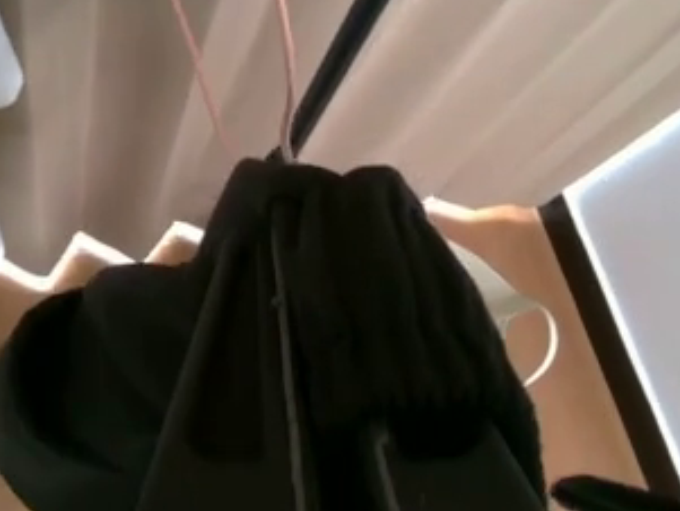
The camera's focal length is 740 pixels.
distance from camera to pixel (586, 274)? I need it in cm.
175.5 cm
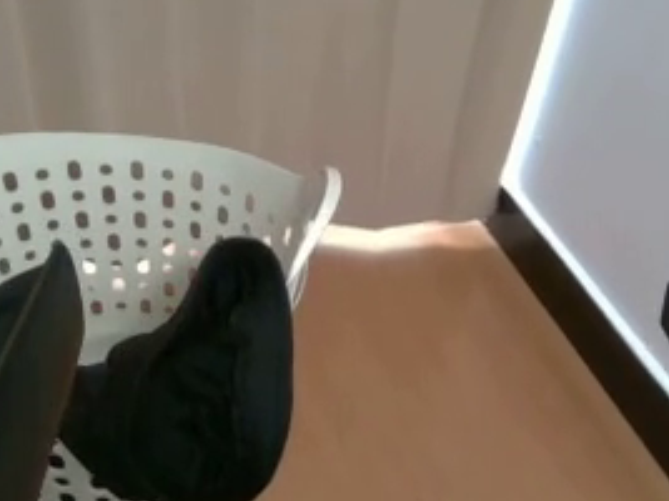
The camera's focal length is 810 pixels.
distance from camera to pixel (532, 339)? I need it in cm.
120.2 cm
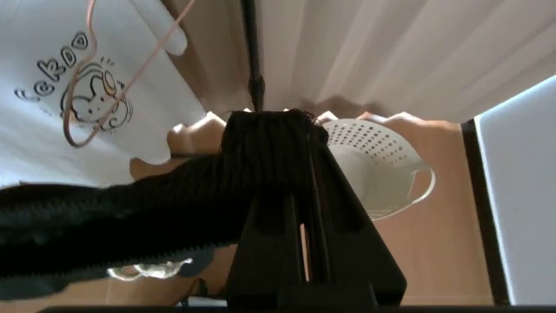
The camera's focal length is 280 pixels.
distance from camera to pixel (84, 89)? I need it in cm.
56.0 cm
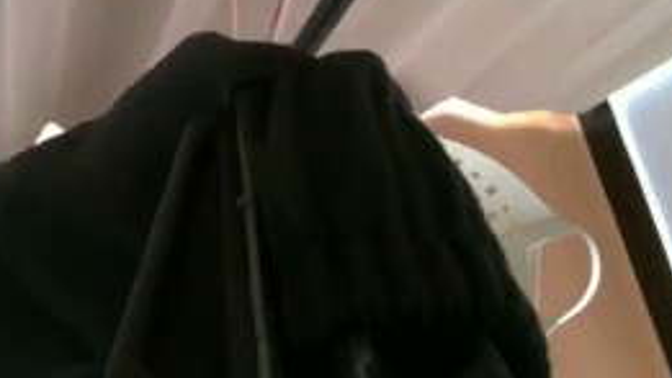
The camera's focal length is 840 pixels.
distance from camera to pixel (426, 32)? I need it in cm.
124.5 cm
